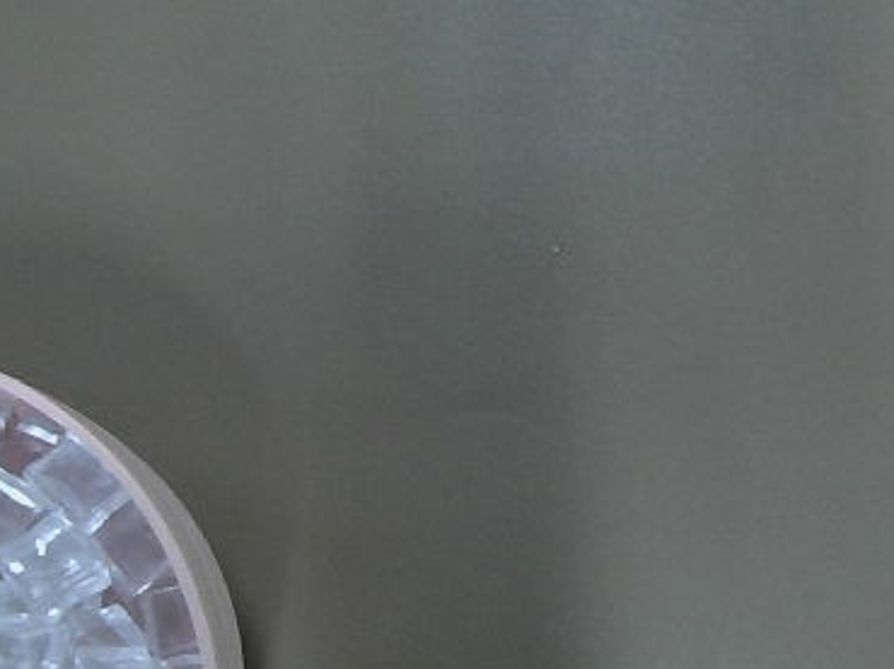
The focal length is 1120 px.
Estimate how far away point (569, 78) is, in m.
0.373
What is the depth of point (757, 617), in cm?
36.7
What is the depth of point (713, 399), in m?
0.369
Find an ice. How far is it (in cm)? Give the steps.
Pixel: (68, 472)
Edges: (48, 455), (108, 515)
Span in the image = sqrt((108 - 48)^2 + (515 - 455)^2) = 85 px
Real span ≈ 2.3 cm
Depth = focal length * real span / span in the image = 1120 * 2.3 / 85 = 30.3 cm
